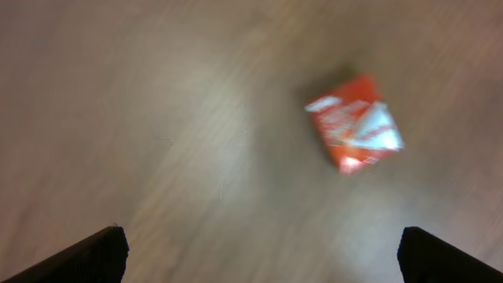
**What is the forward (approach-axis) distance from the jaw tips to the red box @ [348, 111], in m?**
0.205

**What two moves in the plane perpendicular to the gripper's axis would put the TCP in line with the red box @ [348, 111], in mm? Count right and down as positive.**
[90, 25]

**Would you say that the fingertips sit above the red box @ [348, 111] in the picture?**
no

